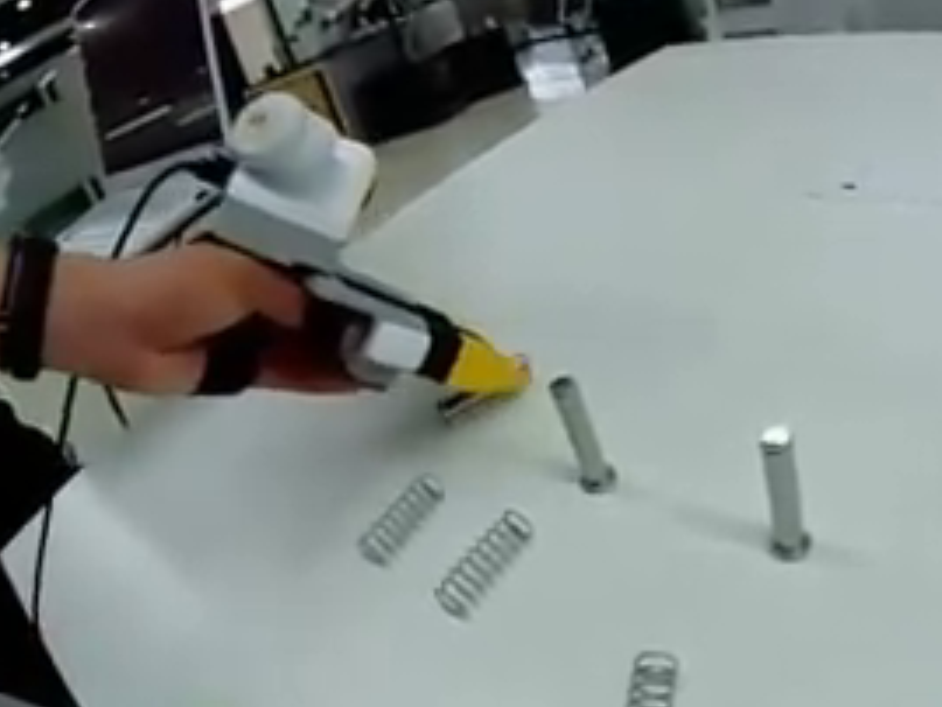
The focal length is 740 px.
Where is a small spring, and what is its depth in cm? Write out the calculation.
Location: (383, 544)
Edges: (365, 558), (440, 484)
Size in the image = sqrt((440 - 365)^2 + (558 - 484)^2) = 105 px
Real size: about 5.5 cm
Depth = focal length * real size / size in the image = 740 * 5.5 / 105 = 38.8 cm
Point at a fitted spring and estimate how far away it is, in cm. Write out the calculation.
Location: (492, 554)
Edges: (444, 610), (523, 515)
Size in the image = sqrt((523 - 444)^2 + (610 - 515)^2) = 124 px
Real size: about 5.7 cm
Depth = focal length * real size / size in the image = 740 * 5.7 / 124 = 34.0 cm
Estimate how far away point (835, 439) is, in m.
0.326
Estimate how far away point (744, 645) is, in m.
0.258
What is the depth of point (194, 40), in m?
0.503
